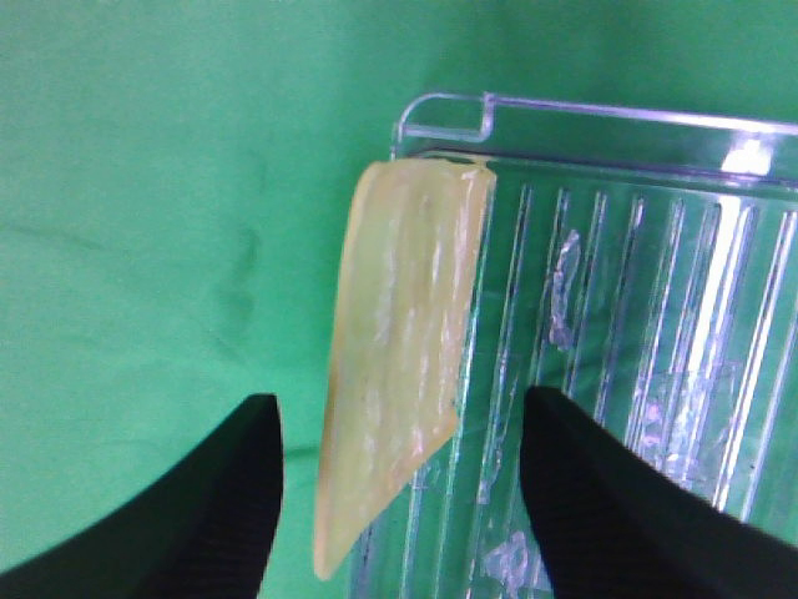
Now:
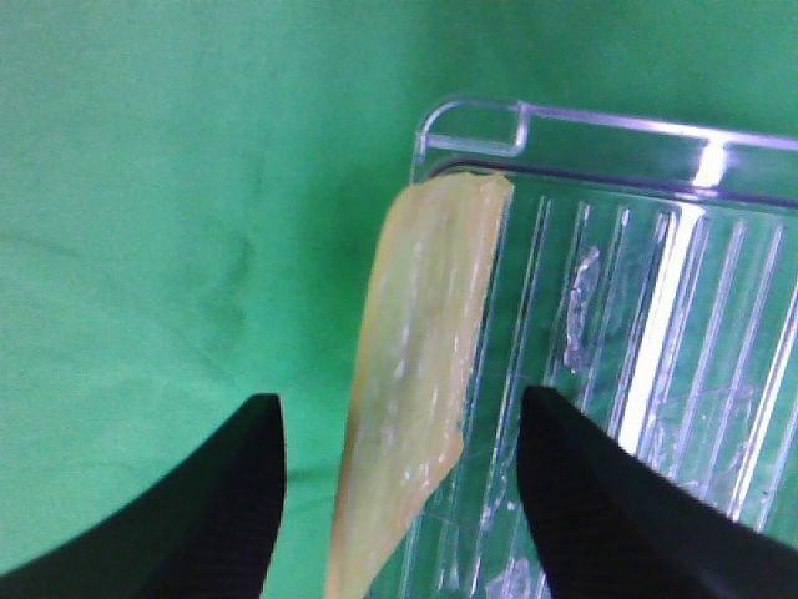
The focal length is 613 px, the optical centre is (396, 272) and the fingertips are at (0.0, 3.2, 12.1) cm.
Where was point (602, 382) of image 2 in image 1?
[588, 359]
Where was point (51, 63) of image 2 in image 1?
[78, 73]
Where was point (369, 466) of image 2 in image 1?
[354, 420]
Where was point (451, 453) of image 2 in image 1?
[446, 428]
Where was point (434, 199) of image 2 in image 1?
[407, 179]
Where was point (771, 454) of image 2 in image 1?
[756, 428]
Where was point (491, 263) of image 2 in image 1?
[478, 248]
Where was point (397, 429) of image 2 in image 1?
[384, 393]
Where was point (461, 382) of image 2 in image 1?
[453, 360]
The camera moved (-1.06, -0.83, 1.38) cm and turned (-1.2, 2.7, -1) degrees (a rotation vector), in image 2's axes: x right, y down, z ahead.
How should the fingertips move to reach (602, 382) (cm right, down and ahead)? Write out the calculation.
In image 1: (588, 359)
Lens distortion: small
Corrected for the turn = (588, 359) rotated by (1.2, -2.7, 1) degrees = (555, 348)
Parallax in x = 555 − 602 = -47 px
Pixels from centre = 555 − 396 = 159 px
Depth = (focal length × move right − pixels from centre × move ahead) ÷ parallax = (613 × (-1.06) − 159 × 1.38) ÷ (-47) = (-649.78 − 219.42) ÷ (-47) = -869.2 ÷ (-47) = 18.5 cm
Right of the camera = (x − centre x) × depth ÷ focal length = (602 − 396) × 18.5 ÷ 613 = 6.2 cm
Down from the camera = (y − centre y) × depth ÷ focal length = (382 − 272) × 18.5 ÷ 613 = 3.3 cm
Offset = (right, down, depth) − fingertips = (6.2, 3.3, 18.5) − (0.0, 3.2, 12.1) = (6.2, 0.1, 6.4) cm
Between the fingers? no
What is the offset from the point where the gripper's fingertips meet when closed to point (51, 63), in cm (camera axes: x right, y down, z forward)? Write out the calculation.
In image 1: (78, 73)
Lens distortion: small, but the point shifts too little to triangulate reliably
Depth by eye ≈ 16.6 cm
Right of the camera ≈ -9.2 cm
Down from the camera ≈ -5.6 cm
Offset = (right, down, depth) − fingertips = (-9.2, -5.6, 16.6) − (0.0, 3.2, 12.1) = (-9.2, -8.8, 4.5) cm
Between the fingers? no
